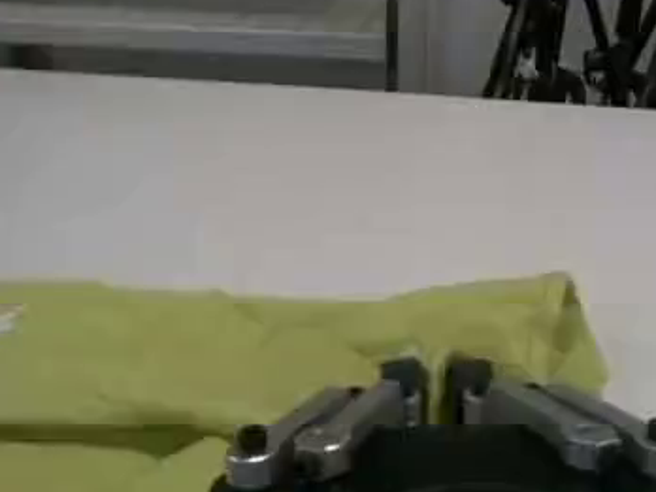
Work out how far the spot at pixel (187,97) is from the spot at pixel (575,183). Give it in centimetres. No need to be exact. Just the number.
Answer:
36
Estimate how far from the lens the spot at pixel (285,355) is. Give it in centimetres. No need to be exact. Just the number.
Answer:
27
Do you think the spot at pixel (509,57) or the spot at pixel (40,278) is closer to the camera?
Answer:
spot at pixel (40,278)
